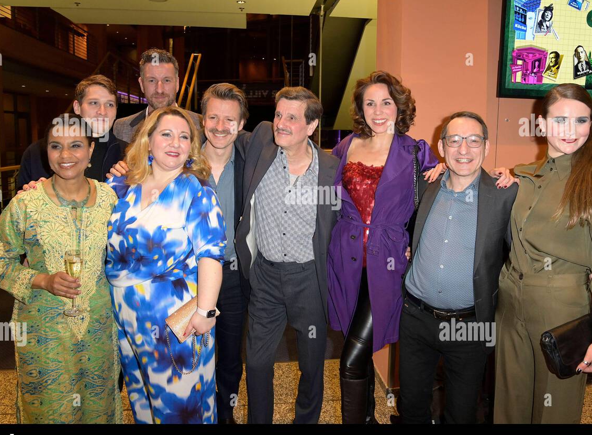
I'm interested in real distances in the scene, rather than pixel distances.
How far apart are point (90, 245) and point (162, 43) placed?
31.1ft

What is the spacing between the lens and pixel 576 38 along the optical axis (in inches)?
129

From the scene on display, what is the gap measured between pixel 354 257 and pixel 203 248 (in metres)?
0.85

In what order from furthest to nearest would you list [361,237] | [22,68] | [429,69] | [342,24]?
[22,68] > [342,24] > [429,69] > [361,237]

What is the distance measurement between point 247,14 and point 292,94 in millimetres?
5565

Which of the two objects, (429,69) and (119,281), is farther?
(429,69)

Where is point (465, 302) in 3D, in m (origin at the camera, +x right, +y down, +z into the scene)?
(0.82, 0.41, 2.16)

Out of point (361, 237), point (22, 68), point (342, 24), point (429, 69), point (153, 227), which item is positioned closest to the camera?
point (153, 227)

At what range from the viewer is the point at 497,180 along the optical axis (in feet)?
7.44

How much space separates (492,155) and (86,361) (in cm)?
299

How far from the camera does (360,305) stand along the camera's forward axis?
254 cm

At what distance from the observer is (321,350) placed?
99.1 inches

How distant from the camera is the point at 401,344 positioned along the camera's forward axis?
2.32m

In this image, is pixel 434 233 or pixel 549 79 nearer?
pixel 434 233

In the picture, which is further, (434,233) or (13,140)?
(13,140)

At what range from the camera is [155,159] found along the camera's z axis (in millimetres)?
2122

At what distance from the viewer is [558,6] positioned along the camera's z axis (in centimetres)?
322

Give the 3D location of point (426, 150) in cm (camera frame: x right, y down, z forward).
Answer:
(76, -39, 262)

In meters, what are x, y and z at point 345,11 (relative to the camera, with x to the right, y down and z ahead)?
(0.71, -2.94, 6.46)

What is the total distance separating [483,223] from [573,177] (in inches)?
17.6

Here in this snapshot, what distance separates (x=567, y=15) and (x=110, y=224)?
3406 millimetres

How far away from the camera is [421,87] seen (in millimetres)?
3194

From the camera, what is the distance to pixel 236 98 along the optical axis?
258 centimetres
